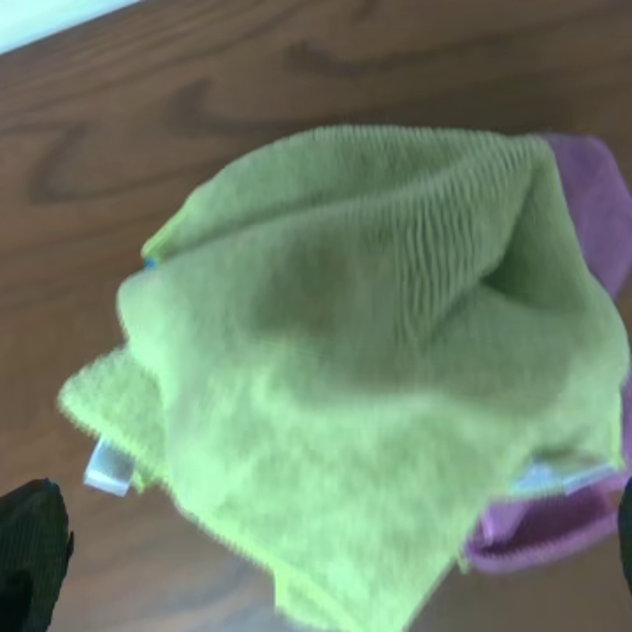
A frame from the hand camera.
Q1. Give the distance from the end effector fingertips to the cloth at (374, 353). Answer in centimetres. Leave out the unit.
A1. 7.3

